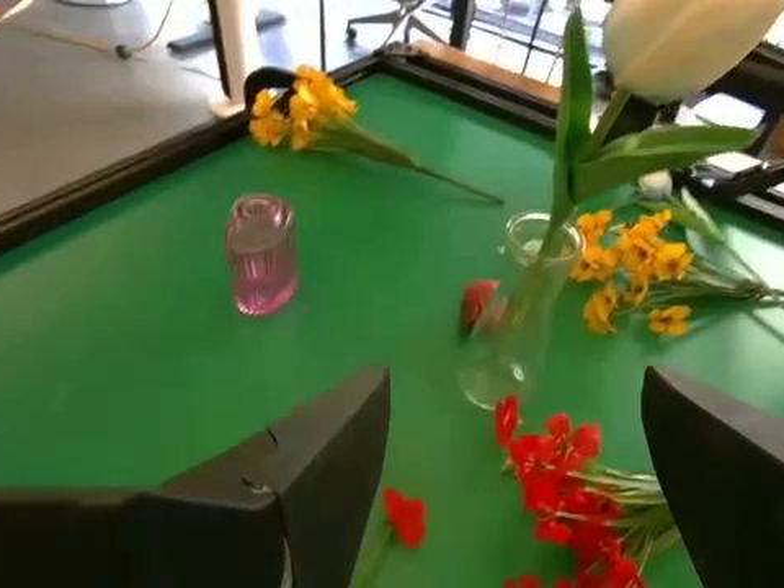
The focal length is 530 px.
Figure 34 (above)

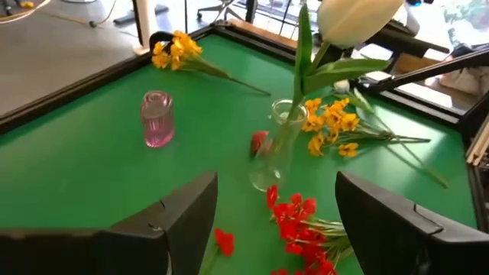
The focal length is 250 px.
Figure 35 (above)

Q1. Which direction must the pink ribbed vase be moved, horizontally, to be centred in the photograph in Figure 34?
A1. right

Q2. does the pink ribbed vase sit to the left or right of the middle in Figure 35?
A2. left

